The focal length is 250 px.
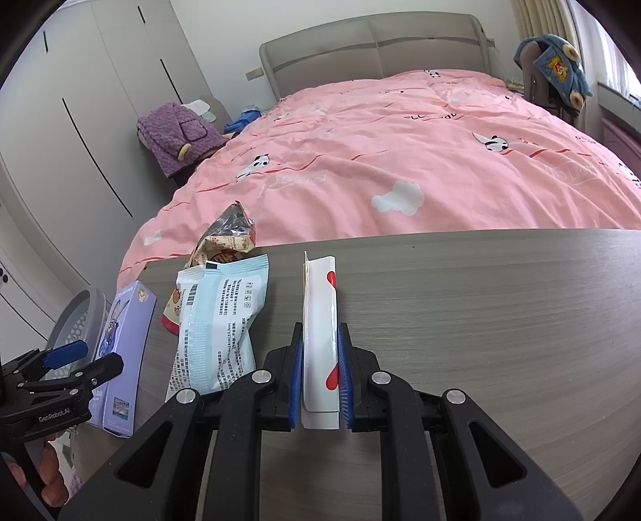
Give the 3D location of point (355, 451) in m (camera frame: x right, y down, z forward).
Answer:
(0.016, 0.088, 0.093)

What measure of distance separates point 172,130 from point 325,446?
1556mm

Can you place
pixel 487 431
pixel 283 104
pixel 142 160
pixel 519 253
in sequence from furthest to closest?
pixel 283 104 → pixel 142 160 → pixel 519 253 → pixel 487 431

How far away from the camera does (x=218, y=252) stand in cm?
18.2

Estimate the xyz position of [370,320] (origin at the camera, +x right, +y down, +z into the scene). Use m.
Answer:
(0.028, 0.030, 0.138)

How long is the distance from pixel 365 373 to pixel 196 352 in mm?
94

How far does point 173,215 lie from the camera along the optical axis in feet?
1.808

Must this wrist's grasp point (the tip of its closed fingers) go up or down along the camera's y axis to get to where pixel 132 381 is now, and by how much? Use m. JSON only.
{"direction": "down", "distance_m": 0.060}

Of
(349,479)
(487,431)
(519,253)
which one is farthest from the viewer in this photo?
(519,253)

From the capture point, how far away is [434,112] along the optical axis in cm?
56.6

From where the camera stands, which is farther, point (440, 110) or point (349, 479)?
point (440, 110)

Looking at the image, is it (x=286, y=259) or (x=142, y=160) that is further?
(x=142, y=160)

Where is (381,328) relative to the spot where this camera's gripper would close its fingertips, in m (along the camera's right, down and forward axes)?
(0.033, -0.002, 0.003)

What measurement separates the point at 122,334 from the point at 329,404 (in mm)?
182

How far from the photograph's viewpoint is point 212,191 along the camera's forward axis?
1.804 ft

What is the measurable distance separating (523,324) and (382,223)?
0.219m

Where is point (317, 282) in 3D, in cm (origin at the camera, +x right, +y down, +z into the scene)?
(-0.2, 0.8, 13.9)

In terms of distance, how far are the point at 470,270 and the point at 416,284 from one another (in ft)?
0.127

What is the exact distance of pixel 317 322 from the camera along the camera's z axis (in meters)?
0.122

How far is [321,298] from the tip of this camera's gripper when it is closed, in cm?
2.0

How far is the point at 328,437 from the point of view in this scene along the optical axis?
101 millimetres

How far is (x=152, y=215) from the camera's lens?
4.346 ft

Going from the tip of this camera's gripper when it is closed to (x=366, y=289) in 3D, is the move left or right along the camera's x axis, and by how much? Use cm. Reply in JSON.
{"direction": "right", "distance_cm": 2.7}

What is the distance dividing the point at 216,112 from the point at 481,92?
1.834 m

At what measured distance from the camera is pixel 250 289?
0.488ft

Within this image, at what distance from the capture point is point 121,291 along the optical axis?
0.624 ft

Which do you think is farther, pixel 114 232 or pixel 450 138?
pixel 114 232
